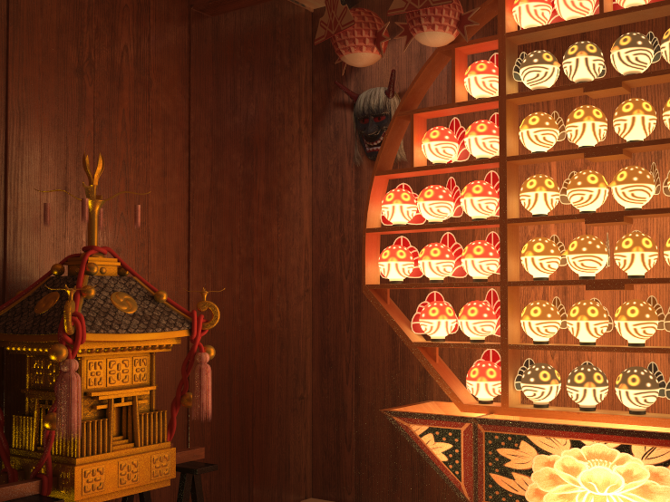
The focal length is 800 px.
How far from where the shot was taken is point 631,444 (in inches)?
92.1

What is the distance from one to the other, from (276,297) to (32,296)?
139 cm

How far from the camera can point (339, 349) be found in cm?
399

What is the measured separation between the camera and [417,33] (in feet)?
9.02

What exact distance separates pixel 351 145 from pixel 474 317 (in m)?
1.47

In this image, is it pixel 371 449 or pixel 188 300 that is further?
pixel 371 449

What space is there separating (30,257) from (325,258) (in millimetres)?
1540

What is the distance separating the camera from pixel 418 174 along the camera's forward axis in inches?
122

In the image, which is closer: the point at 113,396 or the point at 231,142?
the point at 113,396

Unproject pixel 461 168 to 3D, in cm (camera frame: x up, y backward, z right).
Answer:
(31, -294, 46)

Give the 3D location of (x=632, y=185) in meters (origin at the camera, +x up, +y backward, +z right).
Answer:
(0.21, -2.50, 0.95)

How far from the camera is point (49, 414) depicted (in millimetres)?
2404

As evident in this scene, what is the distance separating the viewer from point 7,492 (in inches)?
93.3

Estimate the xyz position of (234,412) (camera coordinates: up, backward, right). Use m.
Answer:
(-0.73, -3.65, -0.45)

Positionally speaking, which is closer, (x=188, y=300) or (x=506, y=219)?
(x=506, y=219)

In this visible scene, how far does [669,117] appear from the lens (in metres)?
2.45

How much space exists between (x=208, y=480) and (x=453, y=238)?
1513 millimetres

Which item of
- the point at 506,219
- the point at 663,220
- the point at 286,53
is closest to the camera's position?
the point at 506,219

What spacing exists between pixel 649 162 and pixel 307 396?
200 centimetres

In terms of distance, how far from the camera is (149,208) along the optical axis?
3336 mm

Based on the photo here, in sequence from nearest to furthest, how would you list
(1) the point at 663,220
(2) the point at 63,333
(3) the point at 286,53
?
(2) the point at 63,333 < (1) the point at 663,220 < (3) the point at 286,53

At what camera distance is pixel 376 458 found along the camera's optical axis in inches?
150

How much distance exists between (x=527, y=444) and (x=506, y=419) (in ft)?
0.95
